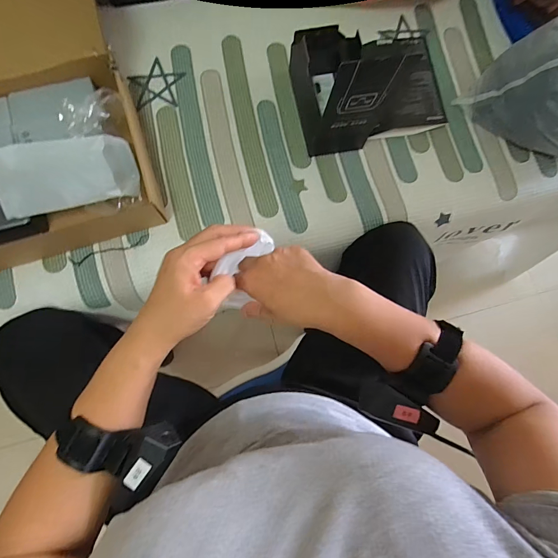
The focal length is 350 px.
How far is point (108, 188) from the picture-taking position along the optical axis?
1.586ft

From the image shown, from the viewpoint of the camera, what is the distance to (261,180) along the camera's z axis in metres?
0.60

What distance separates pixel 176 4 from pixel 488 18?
1.977 ft

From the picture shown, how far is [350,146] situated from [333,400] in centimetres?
43.3

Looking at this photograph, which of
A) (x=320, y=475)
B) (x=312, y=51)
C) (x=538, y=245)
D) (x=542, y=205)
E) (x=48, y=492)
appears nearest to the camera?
(x=320, y=475)

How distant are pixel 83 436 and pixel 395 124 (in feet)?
2.12

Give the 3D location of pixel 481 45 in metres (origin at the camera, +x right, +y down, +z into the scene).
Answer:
(0.394, -0.455, 0.675)

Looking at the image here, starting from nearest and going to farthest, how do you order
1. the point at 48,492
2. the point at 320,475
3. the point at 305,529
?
1. the point at 305,529
2. the point at 320,475
3. the point at 48,492

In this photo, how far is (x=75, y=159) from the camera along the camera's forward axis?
1.534 ft

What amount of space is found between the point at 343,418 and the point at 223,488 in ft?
0.61

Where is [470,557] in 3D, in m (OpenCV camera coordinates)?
(0.103, 0.150, 0.187)

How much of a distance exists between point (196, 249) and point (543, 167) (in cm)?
67.7

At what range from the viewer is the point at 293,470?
0.830ft

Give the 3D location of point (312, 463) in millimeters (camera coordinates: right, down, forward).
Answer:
(25, 136, 255)

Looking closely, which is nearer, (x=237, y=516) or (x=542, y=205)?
(x=237, y=516)

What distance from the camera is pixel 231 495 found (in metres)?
0.24

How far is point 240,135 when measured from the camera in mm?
615

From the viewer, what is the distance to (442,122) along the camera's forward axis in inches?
23.98

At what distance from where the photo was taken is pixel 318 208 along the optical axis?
0.60 metres

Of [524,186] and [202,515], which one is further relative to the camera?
[524,186]

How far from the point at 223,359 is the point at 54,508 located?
0.71 meters

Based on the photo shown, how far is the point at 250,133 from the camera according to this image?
0.62 m

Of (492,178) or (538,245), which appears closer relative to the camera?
(492,178)
